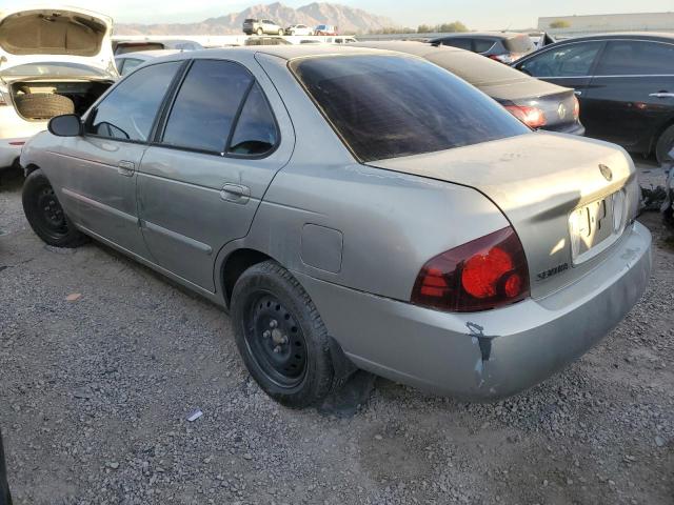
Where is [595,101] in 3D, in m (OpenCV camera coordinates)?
(3.21, -1.88, 6.86)

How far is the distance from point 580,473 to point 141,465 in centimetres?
176

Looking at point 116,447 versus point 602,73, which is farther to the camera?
point 602,73

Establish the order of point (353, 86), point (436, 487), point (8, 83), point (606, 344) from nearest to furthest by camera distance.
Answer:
point (436, 487)
point (353, 86)
point (606, 344)
point (8, 83)

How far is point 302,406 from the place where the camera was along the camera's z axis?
2.50 m

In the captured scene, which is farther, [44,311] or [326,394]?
[44,311]

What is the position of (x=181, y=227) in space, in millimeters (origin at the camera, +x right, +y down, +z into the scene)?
(-819, -131, 2912)

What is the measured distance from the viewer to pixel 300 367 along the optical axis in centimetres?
253

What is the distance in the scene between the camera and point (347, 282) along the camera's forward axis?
2041 millimetres

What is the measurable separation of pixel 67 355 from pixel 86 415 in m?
0.61

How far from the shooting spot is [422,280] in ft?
6.07

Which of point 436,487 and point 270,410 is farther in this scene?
point 270,410

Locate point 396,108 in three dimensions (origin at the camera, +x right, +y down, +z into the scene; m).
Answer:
(0.27, -0.66, 2.52)

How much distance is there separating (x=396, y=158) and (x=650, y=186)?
4.20 meters

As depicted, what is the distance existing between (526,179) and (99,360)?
7.74 feet

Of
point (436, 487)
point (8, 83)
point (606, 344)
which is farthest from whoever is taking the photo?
point (8, 83)

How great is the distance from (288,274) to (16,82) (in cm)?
558

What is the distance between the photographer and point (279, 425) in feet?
8.18

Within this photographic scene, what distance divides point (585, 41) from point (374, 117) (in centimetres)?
599

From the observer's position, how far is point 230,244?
260 cm

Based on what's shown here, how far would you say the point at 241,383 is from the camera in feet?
9.16

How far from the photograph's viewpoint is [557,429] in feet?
7.88

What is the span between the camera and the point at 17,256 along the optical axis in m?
4.49
